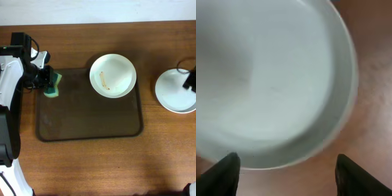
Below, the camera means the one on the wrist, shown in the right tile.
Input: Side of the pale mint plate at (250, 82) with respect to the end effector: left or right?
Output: Left
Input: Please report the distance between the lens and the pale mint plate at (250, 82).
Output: 17.8 cm
